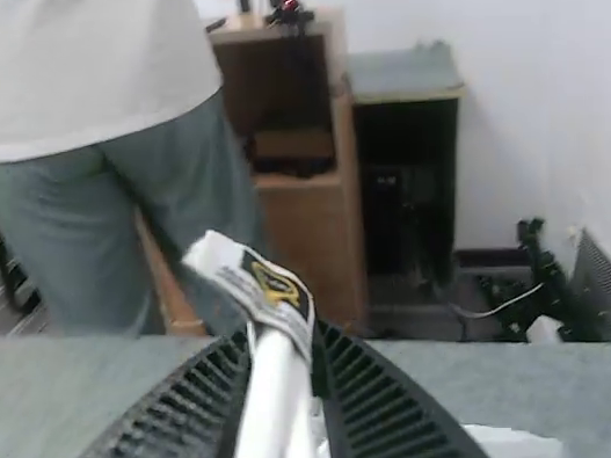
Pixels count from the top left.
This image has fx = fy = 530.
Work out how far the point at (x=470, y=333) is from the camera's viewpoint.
It's about 1.30 m away.
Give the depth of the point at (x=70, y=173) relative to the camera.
It's about 0.65 m away.
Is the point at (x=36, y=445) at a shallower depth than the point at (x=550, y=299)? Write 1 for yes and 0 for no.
1
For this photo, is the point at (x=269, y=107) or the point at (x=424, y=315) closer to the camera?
Looks like the point at (x=269, y=107).
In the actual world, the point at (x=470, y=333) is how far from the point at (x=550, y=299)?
Roughly 0.21 m.
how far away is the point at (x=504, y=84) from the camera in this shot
1.36 m or so.
